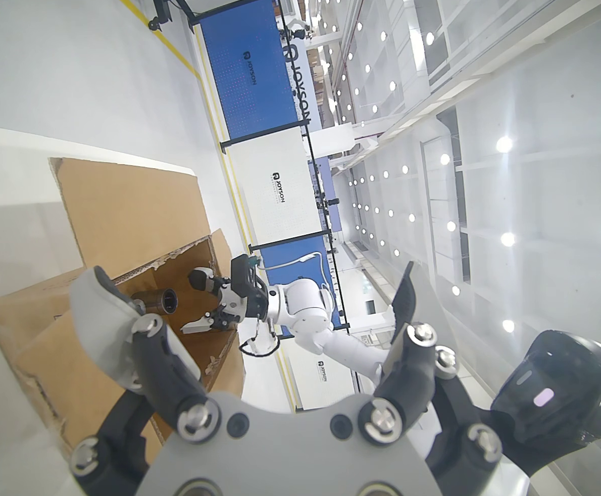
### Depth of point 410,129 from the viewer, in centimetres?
572.4 cm

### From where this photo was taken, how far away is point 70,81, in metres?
1.033 m

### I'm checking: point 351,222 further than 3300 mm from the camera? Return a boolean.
True

